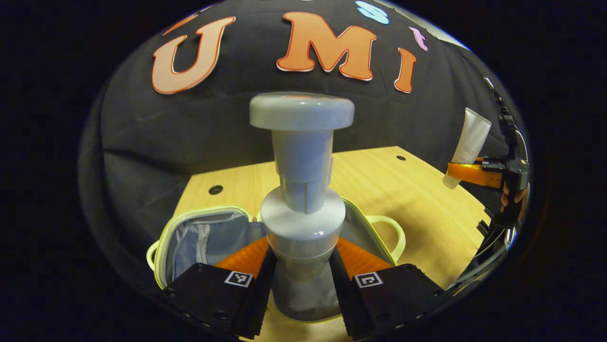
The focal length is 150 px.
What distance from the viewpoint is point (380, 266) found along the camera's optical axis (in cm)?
7.7

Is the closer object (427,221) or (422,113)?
(427,221)

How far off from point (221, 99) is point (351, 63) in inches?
18.78

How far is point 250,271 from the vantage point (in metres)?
0.08

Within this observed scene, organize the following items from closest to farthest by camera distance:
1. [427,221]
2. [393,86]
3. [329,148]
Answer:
[329,148]
[427,221]
[393,86]

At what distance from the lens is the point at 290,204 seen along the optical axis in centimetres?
8.2

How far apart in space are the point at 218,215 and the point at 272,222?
307mm

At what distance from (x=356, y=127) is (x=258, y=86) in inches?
17.70

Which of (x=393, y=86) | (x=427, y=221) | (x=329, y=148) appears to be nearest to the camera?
(x=329, y=148)

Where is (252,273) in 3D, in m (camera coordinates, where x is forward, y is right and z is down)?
(0.075, -0.033, 0.073)

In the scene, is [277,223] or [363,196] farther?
[363,196]

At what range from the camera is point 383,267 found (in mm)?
74

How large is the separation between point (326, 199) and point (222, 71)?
1.636 ft

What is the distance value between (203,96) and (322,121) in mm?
503

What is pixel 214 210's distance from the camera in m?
0.31

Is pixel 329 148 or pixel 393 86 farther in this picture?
pixel 393 86

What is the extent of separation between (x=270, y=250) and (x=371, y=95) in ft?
2.25

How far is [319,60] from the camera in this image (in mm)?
366

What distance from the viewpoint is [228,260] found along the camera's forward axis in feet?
0.28

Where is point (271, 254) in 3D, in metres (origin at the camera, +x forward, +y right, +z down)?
(0.105, -0.025, 0.074)

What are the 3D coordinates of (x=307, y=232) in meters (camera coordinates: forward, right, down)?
(0.076, 0.002, 0.036)

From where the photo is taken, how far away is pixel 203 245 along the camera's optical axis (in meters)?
0.24

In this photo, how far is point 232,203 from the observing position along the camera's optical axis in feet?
1.39
